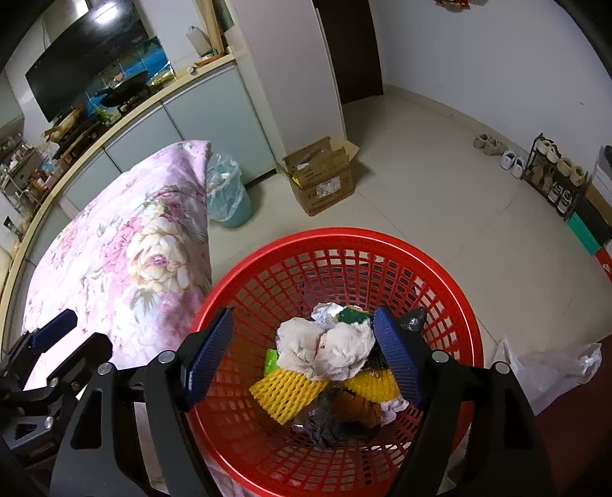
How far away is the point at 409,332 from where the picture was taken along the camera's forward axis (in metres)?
0.086

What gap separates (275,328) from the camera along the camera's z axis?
228 millimetres

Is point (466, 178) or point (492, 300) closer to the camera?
point (492, 300)

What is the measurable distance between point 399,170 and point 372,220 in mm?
394

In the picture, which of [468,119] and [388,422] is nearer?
[388,422]

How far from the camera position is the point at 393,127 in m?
1.405

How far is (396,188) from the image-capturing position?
1075 millimetres

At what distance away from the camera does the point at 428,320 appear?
162 millimetres

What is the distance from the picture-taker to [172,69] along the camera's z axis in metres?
0.976

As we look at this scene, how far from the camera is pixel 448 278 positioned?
0.134 m

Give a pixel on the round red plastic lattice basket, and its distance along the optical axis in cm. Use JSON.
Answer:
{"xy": [465, 306], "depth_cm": 12.1}

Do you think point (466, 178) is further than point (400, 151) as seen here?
No

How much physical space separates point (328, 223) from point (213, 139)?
709mm

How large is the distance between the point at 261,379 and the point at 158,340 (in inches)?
4.39

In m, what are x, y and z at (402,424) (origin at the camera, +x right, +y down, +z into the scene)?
(0.086, 0.152, 0.150)

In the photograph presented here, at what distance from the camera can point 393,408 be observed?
0.547 ft

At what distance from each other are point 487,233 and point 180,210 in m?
1.115

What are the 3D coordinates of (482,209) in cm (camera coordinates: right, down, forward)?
(86.0, -20.2, 87.9)
